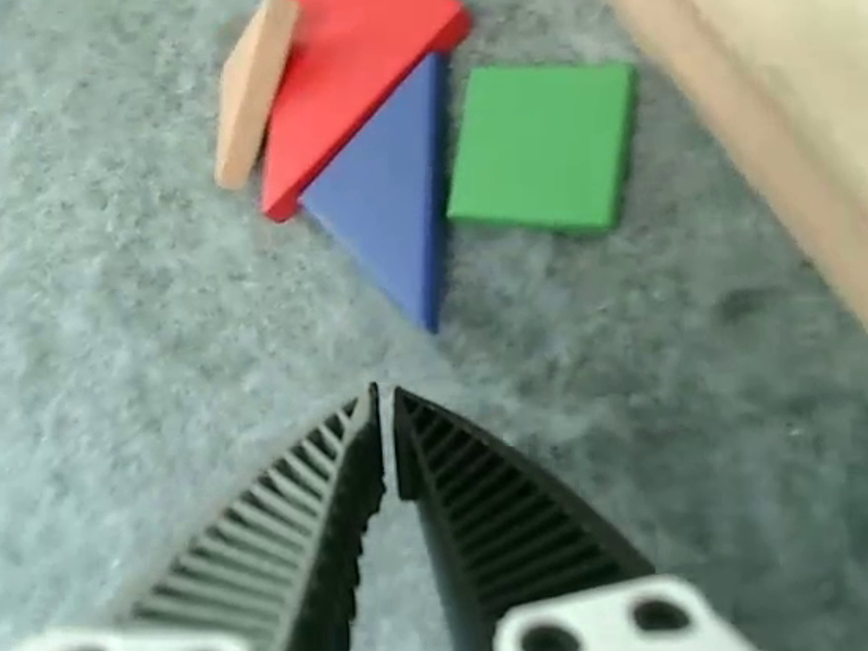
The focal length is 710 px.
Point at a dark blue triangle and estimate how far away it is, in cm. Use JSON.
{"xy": [387, 197], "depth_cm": 15.7}
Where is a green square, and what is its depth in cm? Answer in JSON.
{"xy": [546, 143], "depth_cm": 14.6}
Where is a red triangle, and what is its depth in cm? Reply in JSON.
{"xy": [351, 38], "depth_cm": 16.7}
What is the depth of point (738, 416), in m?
0.133
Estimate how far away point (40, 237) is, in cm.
19.5
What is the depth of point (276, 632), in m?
0.075
